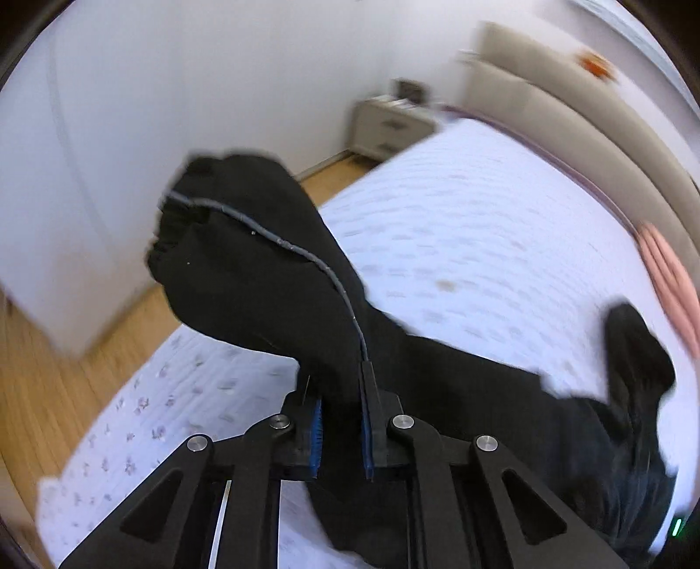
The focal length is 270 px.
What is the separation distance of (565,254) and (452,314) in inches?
14.48

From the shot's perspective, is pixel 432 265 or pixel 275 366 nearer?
pixel 275 366

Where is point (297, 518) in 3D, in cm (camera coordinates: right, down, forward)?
(-3.6, 16.7, 15.1)

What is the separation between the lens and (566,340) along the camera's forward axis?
0.283 metres

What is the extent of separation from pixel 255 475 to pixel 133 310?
104.2cm

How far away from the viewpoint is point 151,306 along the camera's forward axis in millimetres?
789

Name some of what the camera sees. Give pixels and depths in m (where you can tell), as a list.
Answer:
- jacket sleeve [263, 263]
- bed [481, 219]: 0.396 m

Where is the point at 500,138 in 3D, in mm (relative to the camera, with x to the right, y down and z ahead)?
(586, -600, 756)

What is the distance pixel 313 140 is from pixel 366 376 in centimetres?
135.6

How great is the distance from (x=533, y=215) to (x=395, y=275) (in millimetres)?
416

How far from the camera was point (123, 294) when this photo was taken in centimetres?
71.1

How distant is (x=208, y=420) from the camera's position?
18.2 cm

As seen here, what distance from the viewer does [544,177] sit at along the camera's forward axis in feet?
2.083

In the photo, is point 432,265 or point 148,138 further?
point 148,138

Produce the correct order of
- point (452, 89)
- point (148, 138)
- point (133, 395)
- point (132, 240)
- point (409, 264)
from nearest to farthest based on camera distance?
point (133, 395), point (409, 264), point (148, 138), point (132, 240), point (452, 89)

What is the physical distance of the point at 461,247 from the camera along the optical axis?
34.5 centimetres

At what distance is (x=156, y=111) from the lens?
480 mm

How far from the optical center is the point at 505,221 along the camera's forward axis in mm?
411
